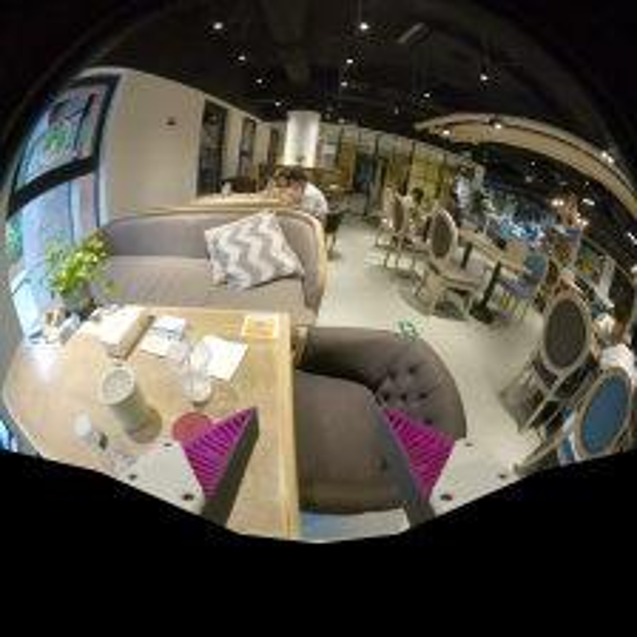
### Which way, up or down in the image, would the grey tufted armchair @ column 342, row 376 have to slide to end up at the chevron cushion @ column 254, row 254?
Up

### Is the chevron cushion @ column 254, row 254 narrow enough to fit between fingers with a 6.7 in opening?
No

